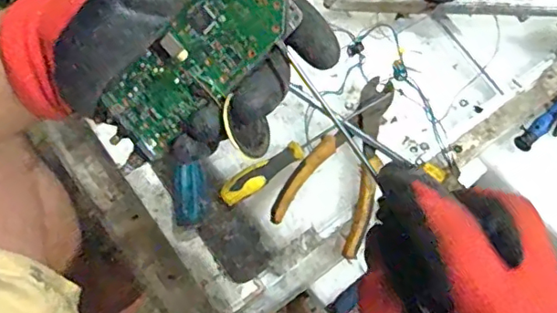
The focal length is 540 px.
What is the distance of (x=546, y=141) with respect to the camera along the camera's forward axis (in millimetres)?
531

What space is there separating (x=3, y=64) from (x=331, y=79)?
31.8cm

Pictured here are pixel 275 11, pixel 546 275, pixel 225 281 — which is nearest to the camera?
pixel 546 275

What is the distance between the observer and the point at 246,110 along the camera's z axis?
269mm

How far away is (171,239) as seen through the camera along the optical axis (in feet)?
1.65

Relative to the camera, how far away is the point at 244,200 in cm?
50.8

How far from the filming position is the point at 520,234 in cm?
21.0

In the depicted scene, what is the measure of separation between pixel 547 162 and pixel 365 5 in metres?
0.24

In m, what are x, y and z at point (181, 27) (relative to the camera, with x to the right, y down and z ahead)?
(-0.049, -0.066, 0.275)

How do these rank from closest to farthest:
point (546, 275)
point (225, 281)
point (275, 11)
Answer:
1. point (546, 275)
2. point (275, 11)
3. point (225, 281)

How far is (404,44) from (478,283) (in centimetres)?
37.9

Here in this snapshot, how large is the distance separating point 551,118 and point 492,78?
0.228ft

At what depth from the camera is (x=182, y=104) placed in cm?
27.9

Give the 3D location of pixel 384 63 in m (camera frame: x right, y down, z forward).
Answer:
(0.106, -0.093, 0.528)

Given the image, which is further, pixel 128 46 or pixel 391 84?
pixel 391 84

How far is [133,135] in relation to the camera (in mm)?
289

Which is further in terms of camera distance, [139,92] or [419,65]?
[419,65]

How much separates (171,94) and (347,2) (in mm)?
288

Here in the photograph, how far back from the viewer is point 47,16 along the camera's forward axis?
27.0cm

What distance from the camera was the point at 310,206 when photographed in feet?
1.67

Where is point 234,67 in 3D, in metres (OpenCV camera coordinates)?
(-0.022, -0.045, 0.271)

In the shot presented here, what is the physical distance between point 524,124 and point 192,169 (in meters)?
0.33
